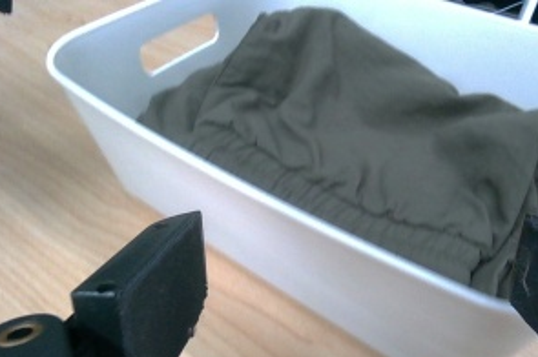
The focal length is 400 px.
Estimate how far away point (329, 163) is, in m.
0.237
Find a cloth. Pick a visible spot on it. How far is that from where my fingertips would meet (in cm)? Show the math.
Where the fingertips would meet: pixel (349, 248), depth ≈ 11.2 cm
Cloth: pixel (422, 164), depth ≈ 25.8 cm
Ahead = object depth - fingertip depth = 25.8 - 11.2 = 14.6 cm
Right of the fingertips ≈ 5.9 cm
Down from the fingertips ≈ -4.4 cm
Distance = sqrt(ahead^2 + right^2 + down^2) = sqrt(14.6^2 + 5.9^2 + (-4.4)^2) = 16.4 cm
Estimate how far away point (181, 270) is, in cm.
8.3
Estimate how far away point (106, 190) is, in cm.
27.0
